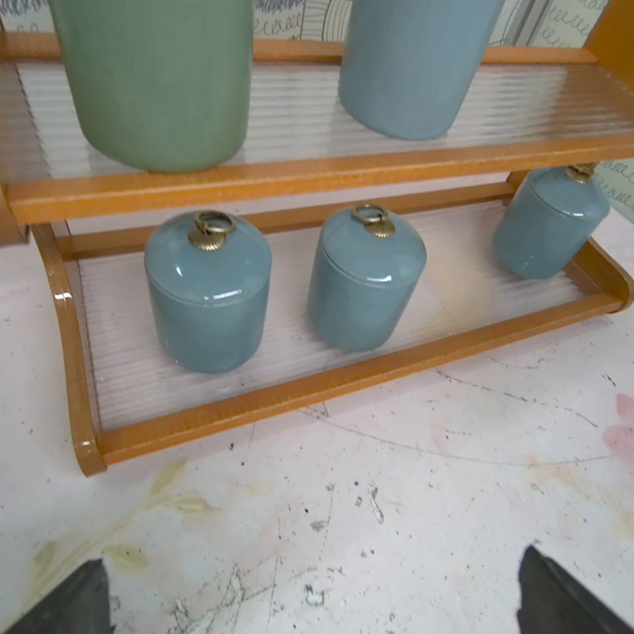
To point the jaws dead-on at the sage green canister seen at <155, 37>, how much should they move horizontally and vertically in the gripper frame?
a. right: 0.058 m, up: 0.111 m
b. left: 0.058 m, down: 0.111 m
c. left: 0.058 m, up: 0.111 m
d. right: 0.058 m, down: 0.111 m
c. left: 0.058 m, up: 0.111 m
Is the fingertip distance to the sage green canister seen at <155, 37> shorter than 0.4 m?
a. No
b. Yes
b. Yes
